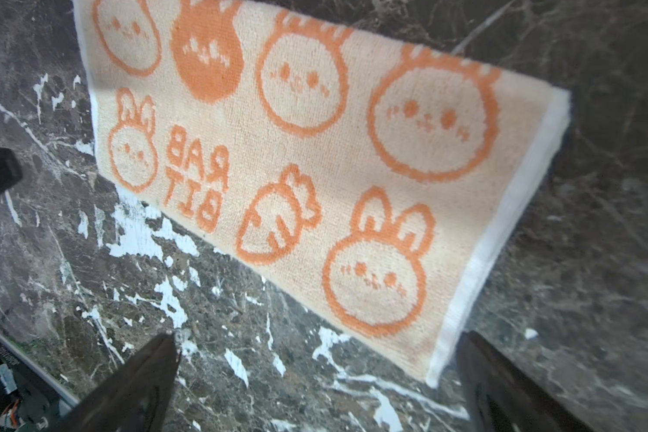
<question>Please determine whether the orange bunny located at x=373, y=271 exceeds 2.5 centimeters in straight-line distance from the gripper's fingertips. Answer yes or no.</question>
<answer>Yes</answer>
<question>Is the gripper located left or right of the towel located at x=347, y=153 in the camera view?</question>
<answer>left</answer>
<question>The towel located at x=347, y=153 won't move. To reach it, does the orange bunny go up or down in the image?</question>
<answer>up</answer>
